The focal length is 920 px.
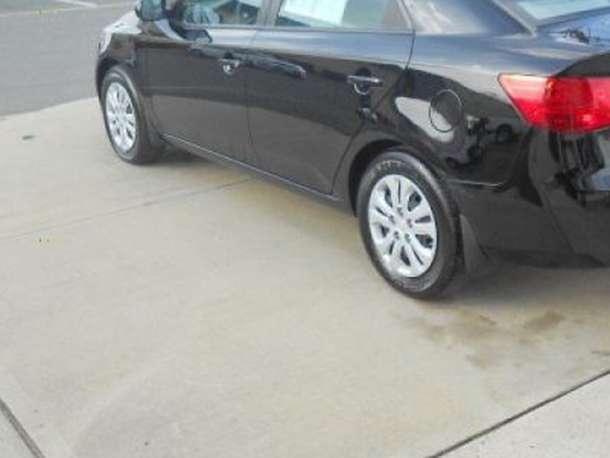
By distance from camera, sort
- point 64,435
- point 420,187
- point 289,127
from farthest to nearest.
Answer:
point 289,127 > point 420,187 > point 64,435

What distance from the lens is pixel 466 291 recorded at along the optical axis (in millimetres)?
3863

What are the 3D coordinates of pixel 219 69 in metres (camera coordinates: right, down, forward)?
(-0.44, -0.83, 4.73)

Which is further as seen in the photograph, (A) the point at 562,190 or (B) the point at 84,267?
(B) the point at 84,267

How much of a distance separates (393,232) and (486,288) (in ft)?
1.54

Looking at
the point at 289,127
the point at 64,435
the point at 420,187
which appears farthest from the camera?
the point at 289,127

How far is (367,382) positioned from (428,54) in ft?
4.19

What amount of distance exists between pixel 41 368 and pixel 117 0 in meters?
14.1

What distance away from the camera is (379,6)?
3880 mm

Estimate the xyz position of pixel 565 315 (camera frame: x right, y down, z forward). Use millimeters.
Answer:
(1030, 342, 3627)

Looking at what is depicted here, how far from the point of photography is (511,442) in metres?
2.86

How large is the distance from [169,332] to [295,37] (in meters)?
1.49

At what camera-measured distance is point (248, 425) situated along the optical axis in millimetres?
3039

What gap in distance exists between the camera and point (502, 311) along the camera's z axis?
145 inches

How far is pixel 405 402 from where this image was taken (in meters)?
3.10

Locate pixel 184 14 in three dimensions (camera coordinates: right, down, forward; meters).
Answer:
(-0.68, -1.22, 5.19)

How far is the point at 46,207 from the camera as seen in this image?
516 centimetres

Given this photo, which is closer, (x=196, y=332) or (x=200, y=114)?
(x=196, y=332)

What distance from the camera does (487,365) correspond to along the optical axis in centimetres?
329

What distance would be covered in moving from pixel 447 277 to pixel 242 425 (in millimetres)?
1050

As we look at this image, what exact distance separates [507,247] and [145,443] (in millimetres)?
1450

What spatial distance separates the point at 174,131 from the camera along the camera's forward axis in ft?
17.5

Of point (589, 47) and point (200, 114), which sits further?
point (200, 114)
